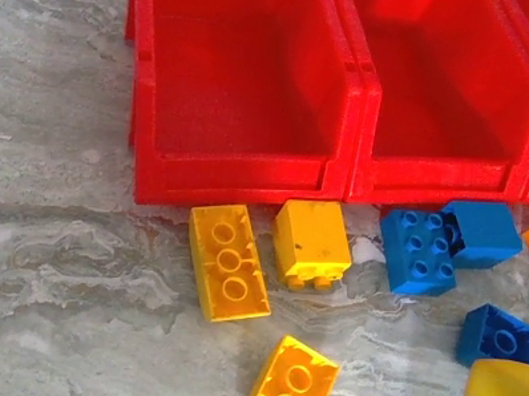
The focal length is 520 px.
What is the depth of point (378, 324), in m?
0.300
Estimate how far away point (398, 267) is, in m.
0.306
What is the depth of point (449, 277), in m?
0.296
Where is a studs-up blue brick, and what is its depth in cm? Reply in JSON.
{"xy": [416, 249], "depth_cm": 30.2}
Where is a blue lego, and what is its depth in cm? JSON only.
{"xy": [493, 332], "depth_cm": 28.7}
